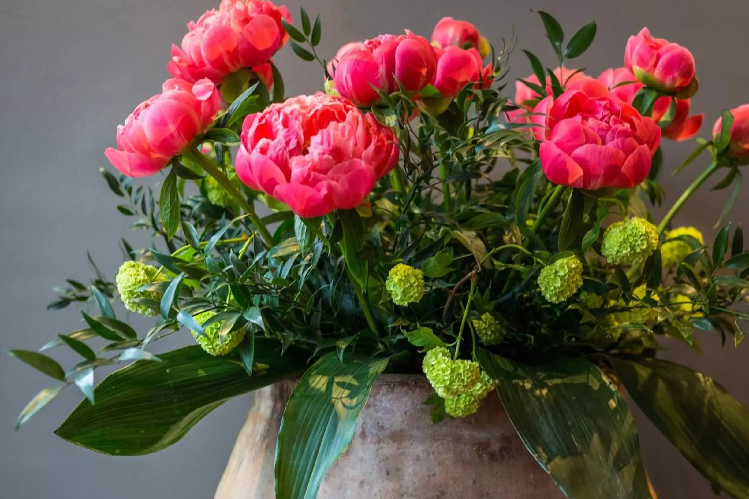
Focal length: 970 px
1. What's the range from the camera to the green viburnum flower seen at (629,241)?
69.7 centimetres
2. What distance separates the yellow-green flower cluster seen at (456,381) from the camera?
63.7 centimetres
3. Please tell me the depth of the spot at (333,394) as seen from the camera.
68.8 centimetres
